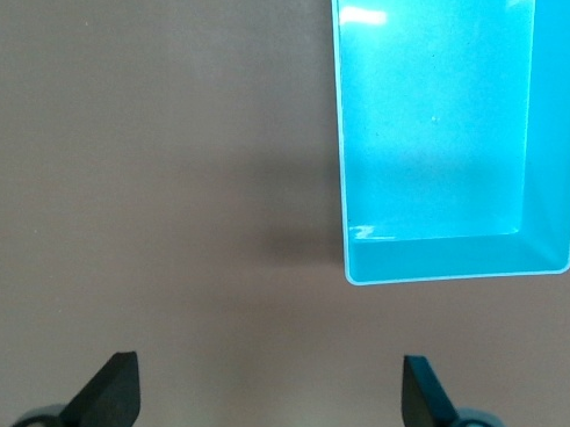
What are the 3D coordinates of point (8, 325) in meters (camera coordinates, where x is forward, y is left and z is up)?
(0.631, 0.378, -0.153)

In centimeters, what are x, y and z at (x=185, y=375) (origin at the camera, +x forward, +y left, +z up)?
(63.8, 13.9, -22.7)

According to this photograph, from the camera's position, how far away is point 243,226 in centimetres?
57.1

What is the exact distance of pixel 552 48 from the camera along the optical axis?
0.46 m

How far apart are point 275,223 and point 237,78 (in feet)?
0.59

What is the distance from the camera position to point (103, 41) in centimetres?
51.7

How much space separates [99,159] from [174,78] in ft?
0.46

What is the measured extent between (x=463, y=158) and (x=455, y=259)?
0.403ft

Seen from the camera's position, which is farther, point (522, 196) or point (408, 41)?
point (522, 196)

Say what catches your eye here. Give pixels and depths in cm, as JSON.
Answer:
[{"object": "box", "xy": [464, 115], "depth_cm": 51.6}]

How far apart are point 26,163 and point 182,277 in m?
0.24

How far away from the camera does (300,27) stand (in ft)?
1.64

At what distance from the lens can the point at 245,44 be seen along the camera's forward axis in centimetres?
50.8

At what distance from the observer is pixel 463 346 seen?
0.60 meters

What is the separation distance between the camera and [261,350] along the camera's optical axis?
62.0 centimetres

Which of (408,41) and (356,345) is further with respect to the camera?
(356,345)

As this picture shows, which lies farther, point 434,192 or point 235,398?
point 235,398

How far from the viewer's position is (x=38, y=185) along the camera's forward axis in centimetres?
57.1
